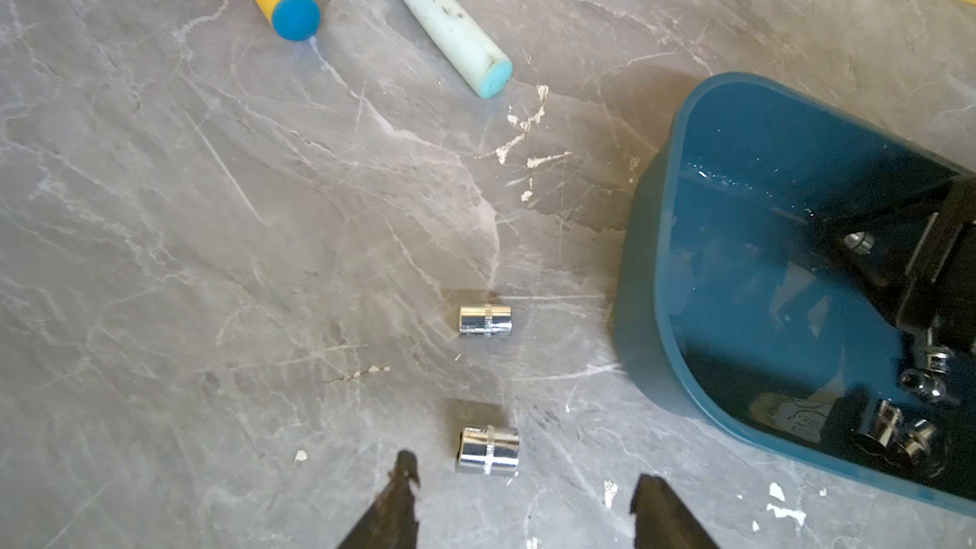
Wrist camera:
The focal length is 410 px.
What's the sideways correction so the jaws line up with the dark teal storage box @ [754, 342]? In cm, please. About 13.3 cm to the right, I think.
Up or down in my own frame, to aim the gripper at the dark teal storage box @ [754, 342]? You'd move down.
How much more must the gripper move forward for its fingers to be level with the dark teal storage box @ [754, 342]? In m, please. 0.126 m.
